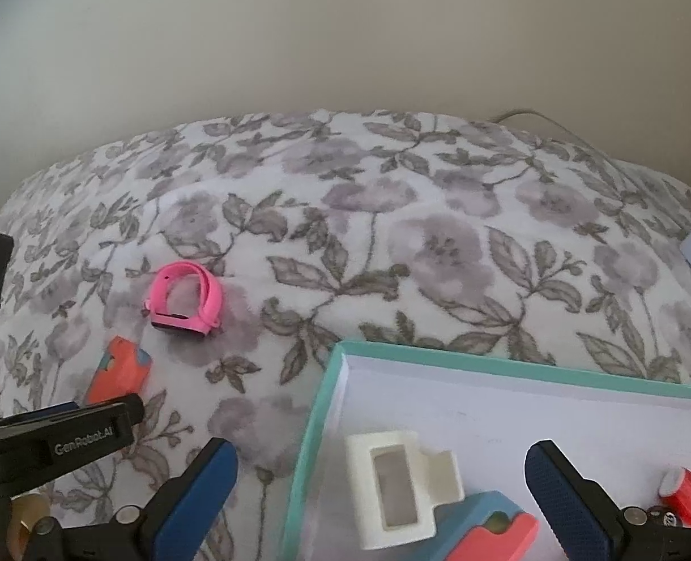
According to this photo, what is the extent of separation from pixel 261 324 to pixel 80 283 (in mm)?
218

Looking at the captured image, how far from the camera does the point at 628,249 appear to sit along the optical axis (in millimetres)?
224

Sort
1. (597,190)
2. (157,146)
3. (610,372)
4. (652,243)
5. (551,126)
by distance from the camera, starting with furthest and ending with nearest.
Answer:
1. (157,146)
2. (551,126)
3. (597,190)
4. (652,243)
5. (610,372)

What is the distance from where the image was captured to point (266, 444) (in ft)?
0.566

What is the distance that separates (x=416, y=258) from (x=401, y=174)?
94 mm

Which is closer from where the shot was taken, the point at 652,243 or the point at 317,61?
the point at 652,243

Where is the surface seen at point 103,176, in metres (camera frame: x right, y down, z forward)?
(-0.343, -0.162, 0.395)

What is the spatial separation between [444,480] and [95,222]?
42.4 cm

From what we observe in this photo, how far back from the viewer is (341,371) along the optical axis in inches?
7.01

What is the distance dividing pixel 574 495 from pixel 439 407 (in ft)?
0.365

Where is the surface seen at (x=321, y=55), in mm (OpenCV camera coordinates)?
(-35, -272, 355)

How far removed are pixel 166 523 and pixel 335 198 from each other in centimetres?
25.3

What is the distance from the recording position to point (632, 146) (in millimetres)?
311

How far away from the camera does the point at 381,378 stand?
0.184 metres

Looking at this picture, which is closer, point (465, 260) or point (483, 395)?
point (483, 395)

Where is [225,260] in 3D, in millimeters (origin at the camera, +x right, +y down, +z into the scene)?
(-91, -17, 254)

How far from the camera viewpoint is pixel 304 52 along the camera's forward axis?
355mm

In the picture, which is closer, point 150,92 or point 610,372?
point 610,372

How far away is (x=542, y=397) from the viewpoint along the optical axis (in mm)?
164

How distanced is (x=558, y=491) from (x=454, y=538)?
0.239 ft

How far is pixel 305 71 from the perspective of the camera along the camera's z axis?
374mm

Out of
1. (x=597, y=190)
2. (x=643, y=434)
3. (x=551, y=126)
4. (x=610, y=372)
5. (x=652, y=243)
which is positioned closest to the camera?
(x=643, y=434)

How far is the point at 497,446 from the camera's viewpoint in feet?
0.503
